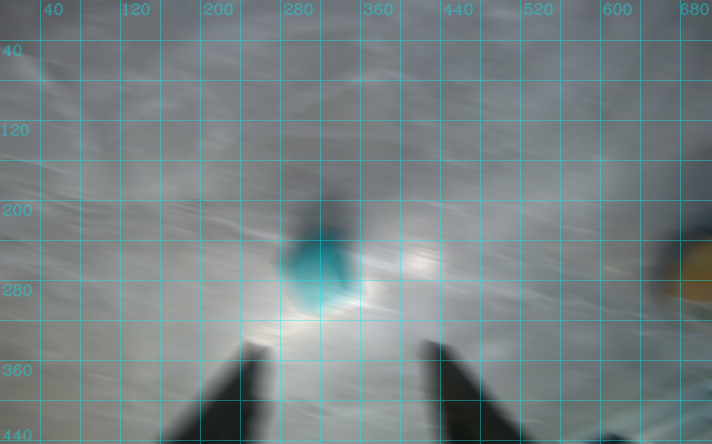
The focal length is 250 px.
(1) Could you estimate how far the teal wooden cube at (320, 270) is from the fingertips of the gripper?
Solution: approx. 43 mm
